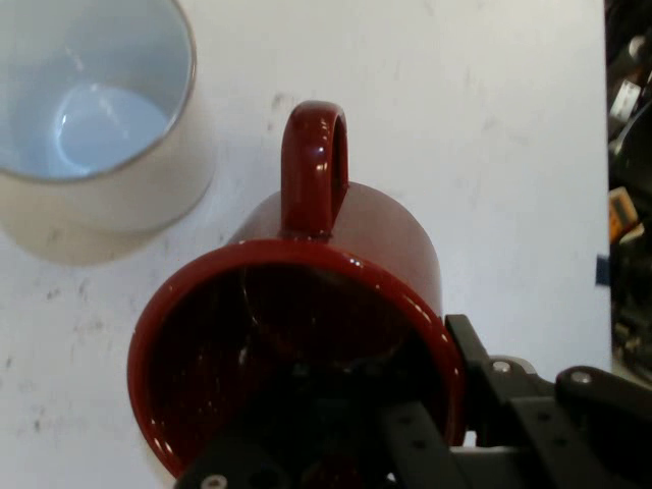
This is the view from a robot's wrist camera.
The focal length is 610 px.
### The spot at pixel <293, 162> to the red mug at pixel <306, 336>, how far (cm)?
8.7 cm

### The spot at pixel <585, 130> to the spot at pixel <553, 99>, how far (cm)?
2.6 cm

### The spot at pixel <402, 283> to the spot at pixel <514, 133>, how far (cm)?
25.1 cm

